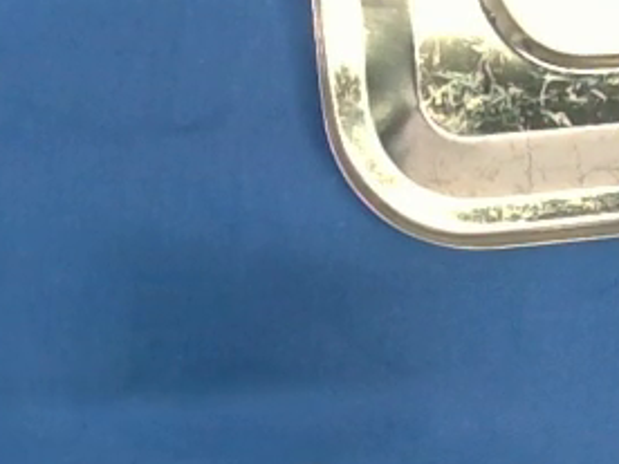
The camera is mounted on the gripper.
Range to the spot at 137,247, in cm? Its depth is about 20.0 centimetres.
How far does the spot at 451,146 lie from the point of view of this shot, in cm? I'd estimate 19.8 centimetres.
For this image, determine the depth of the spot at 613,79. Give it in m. Approximately 0.196 metres.
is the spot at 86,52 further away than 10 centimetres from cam Yes
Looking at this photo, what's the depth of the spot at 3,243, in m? Close to 0.200 metres.
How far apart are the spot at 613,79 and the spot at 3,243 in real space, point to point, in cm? Around 14.1 centimetres.
